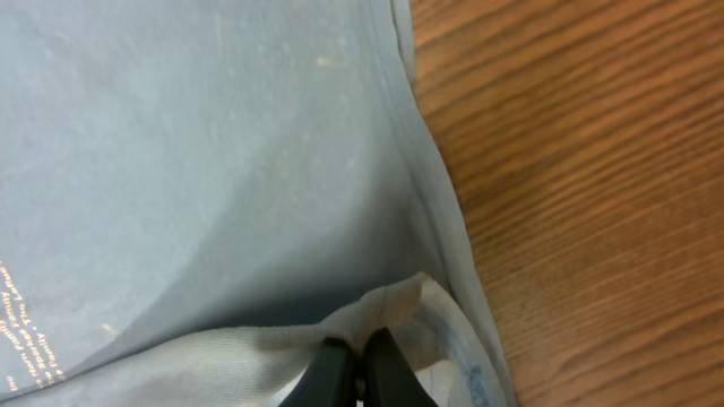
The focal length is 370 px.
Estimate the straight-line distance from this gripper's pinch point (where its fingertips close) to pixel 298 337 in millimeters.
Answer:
104

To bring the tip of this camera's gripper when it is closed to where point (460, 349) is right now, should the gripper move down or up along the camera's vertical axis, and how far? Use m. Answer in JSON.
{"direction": "down", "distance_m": 0.036}

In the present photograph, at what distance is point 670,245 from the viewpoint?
16.0cm

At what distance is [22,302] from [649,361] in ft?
1.09

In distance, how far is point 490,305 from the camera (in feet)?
0.57

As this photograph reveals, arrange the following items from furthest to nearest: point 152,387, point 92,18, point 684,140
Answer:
point 152,387 > point 92,18 > point 684,140

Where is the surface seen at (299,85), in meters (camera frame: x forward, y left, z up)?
(0.166, 0.027, 0.053)

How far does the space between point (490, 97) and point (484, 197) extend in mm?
44

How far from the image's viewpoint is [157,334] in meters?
0.20

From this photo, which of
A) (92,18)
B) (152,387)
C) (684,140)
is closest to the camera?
(684,140)

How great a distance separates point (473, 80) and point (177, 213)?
155mm

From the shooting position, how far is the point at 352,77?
16.3 centimetres

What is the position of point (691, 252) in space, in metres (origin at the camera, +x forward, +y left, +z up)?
(0.159, -0.146, -0.022)

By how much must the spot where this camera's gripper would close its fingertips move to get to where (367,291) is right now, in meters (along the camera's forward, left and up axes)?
(0.087, -0.004, -0.009)

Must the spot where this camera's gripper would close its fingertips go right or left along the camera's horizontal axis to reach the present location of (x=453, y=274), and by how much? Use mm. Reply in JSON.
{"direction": "right", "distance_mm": 45}

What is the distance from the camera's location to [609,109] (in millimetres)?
153

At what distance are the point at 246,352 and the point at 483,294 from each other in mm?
125

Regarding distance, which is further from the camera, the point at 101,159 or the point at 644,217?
the point at 101,159

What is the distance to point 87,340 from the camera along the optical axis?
207mm

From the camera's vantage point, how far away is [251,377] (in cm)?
19.4

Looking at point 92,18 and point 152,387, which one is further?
point 152,387

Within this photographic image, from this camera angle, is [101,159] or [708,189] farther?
[101,159]

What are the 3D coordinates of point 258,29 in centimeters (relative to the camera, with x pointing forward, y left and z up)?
(16.4, 4.5, 7.7)

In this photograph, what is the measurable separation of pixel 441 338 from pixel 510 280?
42mm

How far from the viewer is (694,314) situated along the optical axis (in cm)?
16.4

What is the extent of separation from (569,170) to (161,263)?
0.20 metres

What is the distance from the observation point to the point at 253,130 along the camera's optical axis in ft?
0.57
